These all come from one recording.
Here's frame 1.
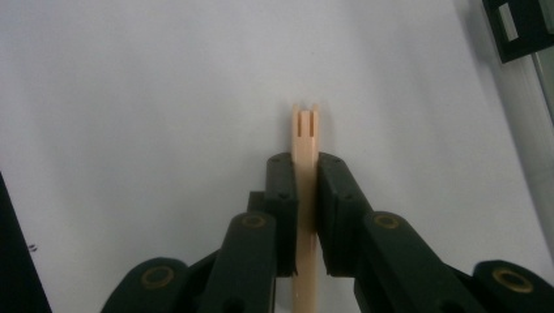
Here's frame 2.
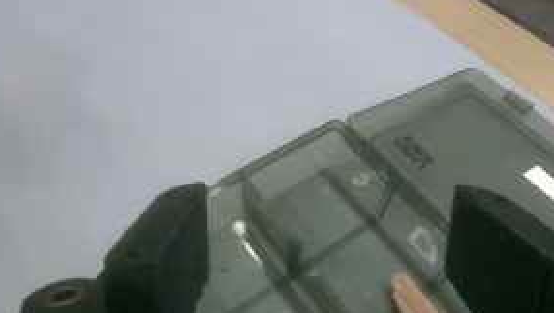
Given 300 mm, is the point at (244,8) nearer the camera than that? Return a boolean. false
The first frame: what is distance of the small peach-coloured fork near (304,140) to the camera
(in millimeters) 87 mm
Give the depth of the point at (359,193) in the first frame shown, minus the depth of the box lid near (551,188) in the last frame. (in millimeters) -181 mm
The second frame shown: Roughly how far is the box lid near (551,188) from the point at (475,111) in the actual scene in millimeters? 69 mm
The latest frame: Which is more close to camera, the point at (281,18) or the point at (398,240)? the point at (398,240)
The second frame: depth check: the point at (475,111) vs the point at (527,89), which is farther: the point at (527,89)
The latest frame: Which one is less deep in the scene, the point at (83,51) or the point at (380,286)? the point at (380,286)
